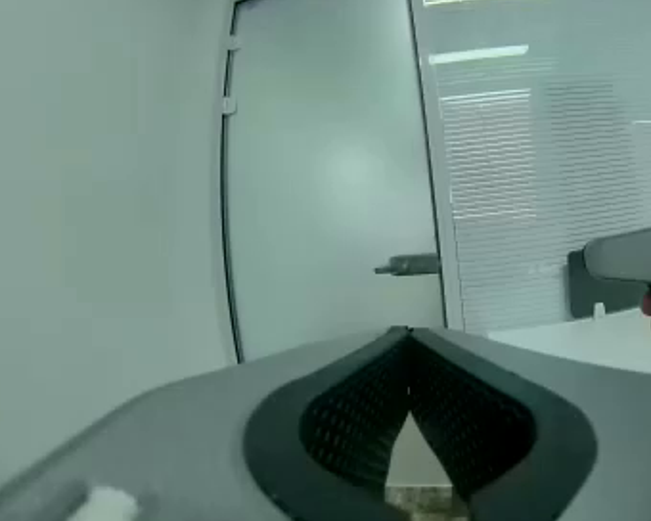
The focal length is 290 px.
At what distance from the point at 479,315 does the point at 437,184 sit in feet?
1.525

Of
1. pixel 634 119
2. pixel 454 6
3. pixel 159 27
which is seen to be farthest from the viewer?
pixel 159 27

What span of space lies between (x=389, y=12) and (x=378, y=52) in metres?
0.194

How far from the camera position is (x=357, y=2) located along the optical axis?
34.89 inches

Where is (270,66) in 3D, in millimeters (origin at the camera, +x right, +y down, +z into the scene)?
(-272, -804, 1072)

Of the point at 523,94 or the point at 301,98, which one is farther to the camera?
the point at 301,98

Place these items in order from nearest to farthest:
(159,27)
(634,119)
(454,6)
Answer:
1. (634,119)
2. (454,6)
3. (159,27)

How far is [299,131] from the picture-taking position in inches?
41.55

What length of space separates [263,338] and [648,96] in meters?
1.782

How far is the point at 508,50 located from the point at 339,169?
2.502 feet

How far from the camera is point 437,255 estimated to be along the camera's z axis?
92.6 cm

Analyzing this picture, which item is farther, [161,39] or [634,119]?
[161,39]

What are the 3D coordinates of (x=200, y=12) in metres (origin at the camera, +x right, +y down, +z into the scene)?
(-0.750, -1.234, 1.175)

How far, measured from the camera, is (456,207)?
0.862 m

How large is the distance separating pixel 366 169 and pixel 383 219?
7.42 inches

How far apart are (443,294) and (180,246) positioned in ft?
3.516

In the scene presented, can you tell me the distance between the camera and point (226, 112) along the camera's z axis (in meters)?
1.171

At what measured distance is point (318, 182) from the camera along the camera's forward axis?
41.41 inches

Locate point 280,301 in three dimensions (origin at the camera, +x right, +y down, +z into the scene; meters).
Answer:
(-0.177, 0.163, 1.187)

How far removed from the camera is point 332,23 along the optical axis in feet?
3.090

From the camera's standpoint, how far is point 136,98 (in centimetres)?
98.1

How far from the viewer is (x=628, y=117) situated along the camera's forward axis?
0.557 m

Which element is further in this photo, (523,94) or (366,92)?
(366,92)
